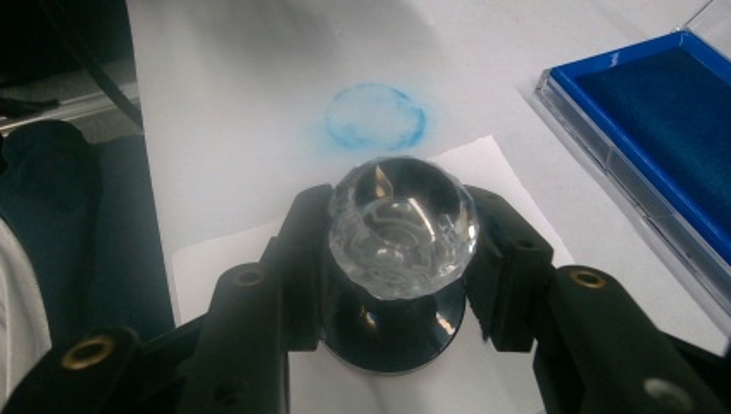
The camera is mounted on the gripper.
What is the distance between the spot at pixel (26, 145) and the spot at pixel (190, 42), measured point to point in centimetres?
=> 10.5 cm
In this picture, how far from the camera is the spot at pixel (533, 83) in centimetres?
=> 19.7 cm
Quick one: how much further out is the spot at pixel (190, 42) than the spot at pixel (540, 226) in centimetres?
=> 5.9 cm
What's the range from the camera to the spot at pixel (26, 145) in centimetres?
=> 20.4 cm
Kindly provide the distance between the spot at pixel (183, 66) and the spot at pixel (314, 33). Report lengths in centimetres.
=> 7.5 cm
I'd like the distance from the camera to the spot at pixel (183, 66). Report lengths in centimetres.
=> 20.2 cm
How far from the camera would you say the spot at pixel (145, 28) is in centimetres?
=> 21.8 cm
